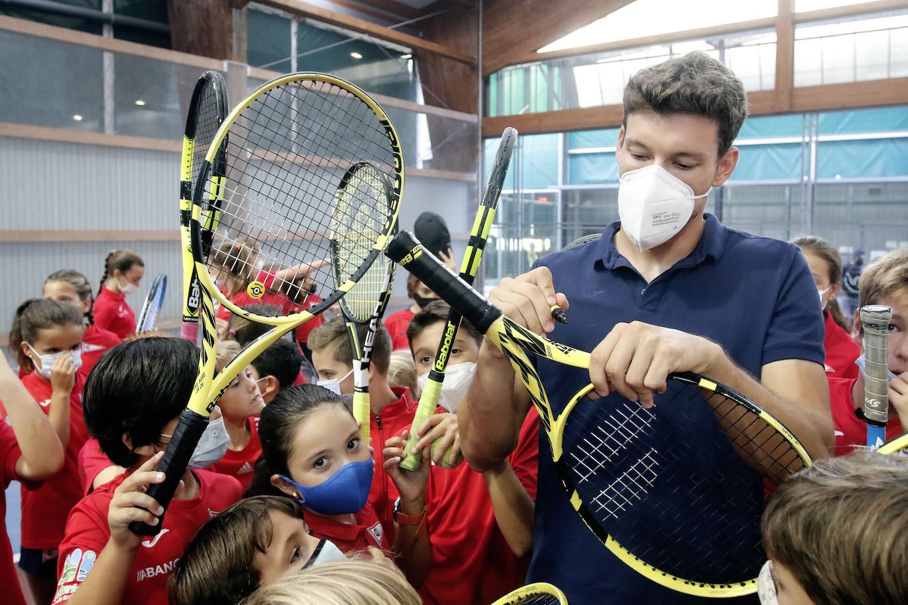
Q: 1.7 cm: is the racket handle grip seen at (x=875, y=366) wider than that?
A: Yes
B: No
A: A
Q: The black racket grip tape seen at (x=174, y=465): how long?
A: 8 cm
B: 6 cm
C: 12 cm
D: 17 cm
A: D
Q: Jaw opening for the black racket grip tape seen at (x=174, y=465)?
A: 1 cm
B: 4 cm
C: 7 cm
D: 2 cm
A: B
